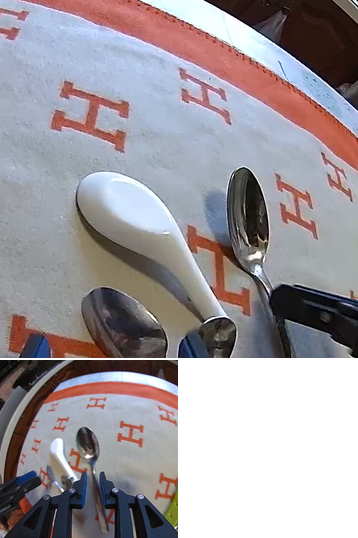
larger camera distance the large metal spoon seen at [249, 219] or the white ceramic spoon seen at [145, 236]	The large metal spoon.
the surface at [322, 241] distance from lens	27.5 centimeters.
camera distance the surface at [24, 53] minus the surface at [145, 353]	6.8 centimeters.
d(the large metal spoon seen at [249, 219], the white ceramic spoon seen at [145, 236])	7.6 centimeters.
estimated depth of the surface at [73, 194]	17.2 centimeters.
